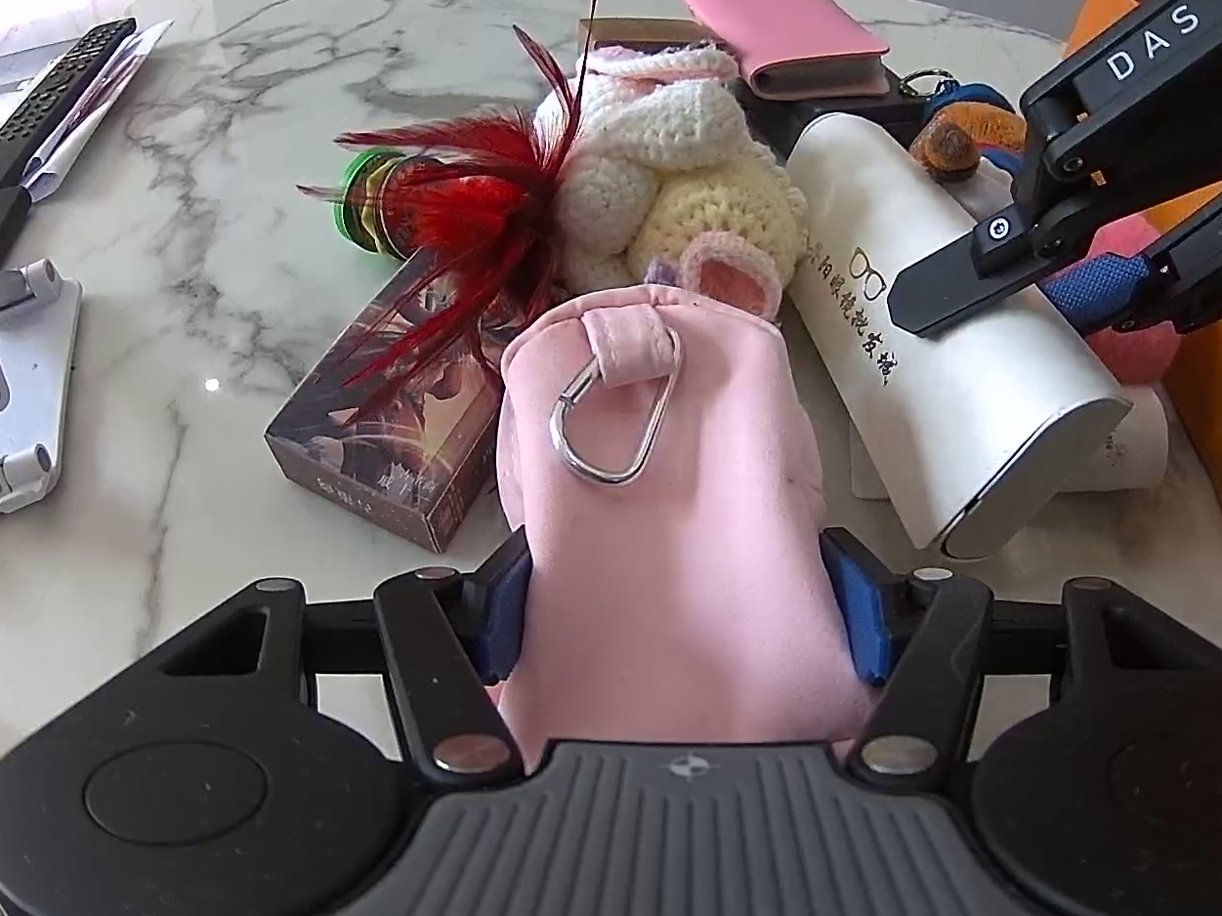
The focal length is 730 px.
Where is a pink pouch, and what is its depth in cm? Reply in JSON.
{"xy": [681, 603], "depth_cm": 12.5}
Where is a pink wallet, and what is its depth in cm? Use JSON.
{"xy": [794, 44], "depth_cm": 29.6}
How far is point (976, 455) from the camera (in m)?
0.160
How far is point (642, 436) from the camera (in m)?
0.143
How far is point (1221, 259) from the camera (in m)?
0.152
